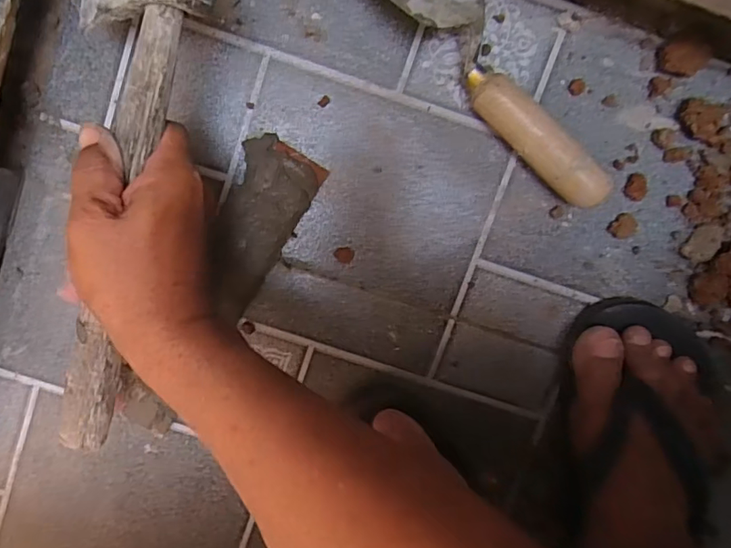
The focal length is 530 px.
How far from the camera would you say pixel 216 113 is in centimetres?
38.3

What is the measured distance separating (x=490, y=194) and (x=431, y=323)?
0.110m

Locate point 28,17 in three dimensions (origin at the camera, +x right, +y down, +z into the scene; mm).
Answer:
(-241, -184, 352)

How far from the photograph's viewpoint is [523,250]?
0.420m

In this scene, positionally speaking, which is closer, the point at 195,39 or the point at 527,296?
the point at 195,39

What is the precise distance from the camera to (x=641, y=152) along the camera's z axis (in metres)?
0.414

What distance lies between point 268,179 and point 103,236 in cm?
14.6

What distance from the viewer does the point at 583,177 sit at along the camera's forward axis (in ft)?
1.229

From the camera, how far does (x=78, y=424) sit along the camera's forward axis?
1.051 ft

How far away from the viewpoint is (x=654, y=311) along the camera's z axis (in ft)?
1.392

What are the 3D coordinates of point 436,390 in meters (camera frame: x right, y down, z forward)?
(0.055, 0.092, 0.428)

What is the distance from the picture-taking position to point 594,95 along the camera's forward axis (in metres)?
0.403

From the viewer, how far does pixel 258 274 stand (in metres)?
0.394

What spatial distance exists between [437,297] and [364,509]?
0.204 m

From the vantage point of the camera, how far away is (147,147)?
0.936ft

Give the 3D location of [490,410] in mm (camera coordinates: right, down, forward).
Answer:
(99, 109, 440)

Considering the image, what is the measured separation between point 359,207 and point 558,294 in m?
0.170

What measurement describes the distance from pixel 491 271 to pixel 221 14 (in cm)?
28.2

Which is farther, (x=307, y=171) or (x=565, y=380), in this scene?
(x=565, y=380)

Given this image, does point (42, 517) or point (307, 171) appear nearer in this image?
point (307, 171)

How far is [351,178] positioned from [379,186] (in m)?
0.022
